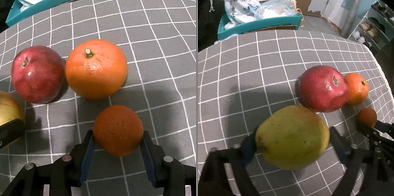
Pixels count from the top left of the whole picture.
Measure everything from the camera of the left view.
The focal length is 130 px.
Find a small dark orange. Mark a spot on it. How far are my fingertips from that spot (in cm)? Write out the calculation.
Where the fingertips would meet: pixel (118, 137), depth ≈ 12.9 cm
Small dark orange: pixel (118, 128), depth ≈ 9.6 cm
Ahead = object depth - fingertip depth = 9.6 - 12.9 = -3.3 cm
Right of the fingertips ≈ 0.0 cm
Down from the fingertips ≈ -1.7 cm
Total distance = sqrt(ahead^2 + right^2 + down^2) = sqrt((-3.3)^2 + 0.0^2 + (-1.7)^2) = 3.7 cm
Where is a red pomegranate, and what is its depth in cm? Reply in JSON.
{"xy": [38, 75], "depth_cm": 10.4}
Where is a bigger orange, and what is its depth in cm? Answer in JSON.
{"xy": [96, 69], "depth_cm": 10.5}
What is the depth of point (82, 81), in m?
0.110
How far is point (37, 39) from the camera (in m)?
0.178
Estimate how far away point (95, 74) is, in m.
0.106
